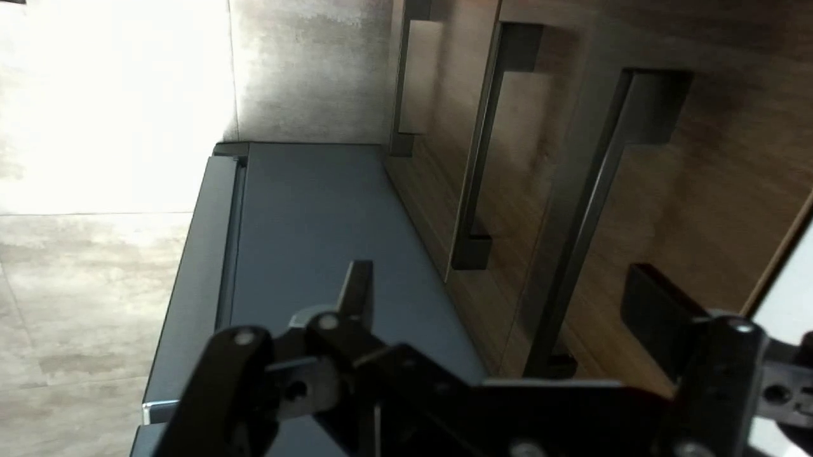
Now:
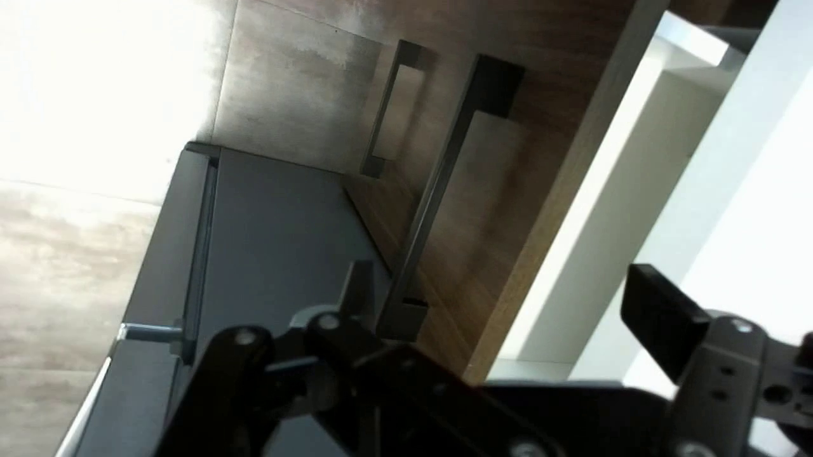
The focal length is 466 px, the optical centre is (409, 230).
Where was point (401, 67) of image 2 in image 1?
[413, 22]
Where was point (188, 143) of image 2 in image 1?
[216, 146]
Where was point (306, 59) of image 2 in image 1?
[316, 27]
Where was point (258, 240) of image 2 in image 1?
[290, 255]
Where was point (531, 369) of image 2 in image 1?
hidden
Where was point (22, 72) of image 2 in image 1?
[42, 109]
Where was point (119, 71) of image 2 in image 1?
[131, 86]
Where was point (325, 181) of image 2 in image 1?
[362, 158]
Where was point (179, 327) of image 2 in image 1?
hidden
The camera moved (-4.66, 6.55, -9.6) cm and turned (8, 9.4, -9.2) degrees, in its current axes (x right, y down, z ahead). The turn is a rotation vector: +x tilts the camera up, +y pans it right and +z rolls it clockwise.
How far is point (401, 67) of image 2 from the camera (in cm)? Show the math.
In image 1: (413, 22)
Lens distortion: small
With the camera's turn undone = (413, 22) rotated by (-8, -9.4, 9.2) degrees = (365, 92)
Disparity in x = 365 - 401 = -36 px
Pixels from centre = 365 - 409 = -44 px
Depth = (focal length × move right - pixels from centre × move ahead) / disparity = (466 × (-4.66) - (-44) × (-9.6)) / (-36) = (-2171.56 - 422.4) / (-36) = -2593.96 / (-36) = 72.1 cm
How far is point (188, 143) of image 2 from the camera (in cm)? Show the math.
In image 1: (216, 146)
Lens distortion: small
With the camera's turn undone = (216, 146) rotated by (-8, -9.4, 9.2) degrees = (137, 170)
Disparity in x = 137 - 188 = -51 px
Pixels from centre = 137 - 409 = -272 px
Depth = (focal length × move right - pixels from centre × move ahead) / disparity = (466 × (-4.66) - (-272) × (-9.6)) / (-51) = (-2171.56 - 2611.2) / (-51) = -4782.76 / (-51) = 93.8 cm
